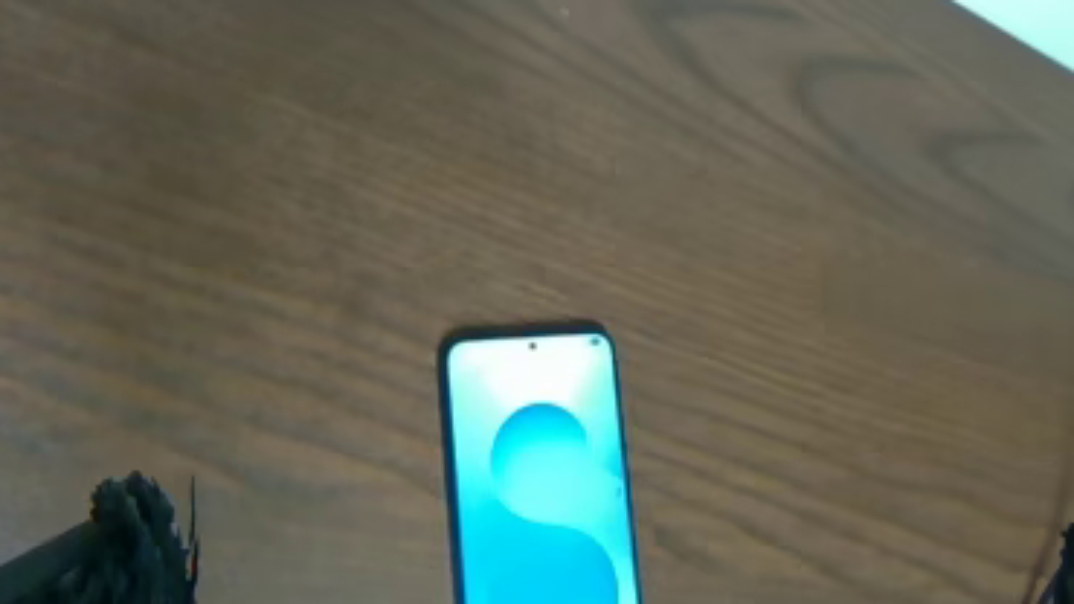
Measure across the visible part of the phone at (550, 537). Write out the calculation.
Real span ~ 7.5 cm
Opposite edges: (450, 545), (633, 532)
Span in the image = sqrt((633 - 450)**2 + (545 - 532)**2) = 183 px
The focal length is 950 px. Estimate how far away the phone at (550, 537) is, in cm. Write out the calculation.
Distance from the camera = focal length * real span / span in the image = 950 * 7.5 / 183 = 38.9 cm
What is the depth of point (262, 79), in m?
0.353
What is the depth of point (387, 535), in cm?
34.1
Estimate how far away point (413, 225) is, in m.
0.372
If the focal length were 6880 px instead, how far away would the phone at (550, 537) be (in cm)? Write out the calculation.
Distance from the camera = focal length * real span / span in the image = 6880 * 7.5 / 183 = 282.0 cm
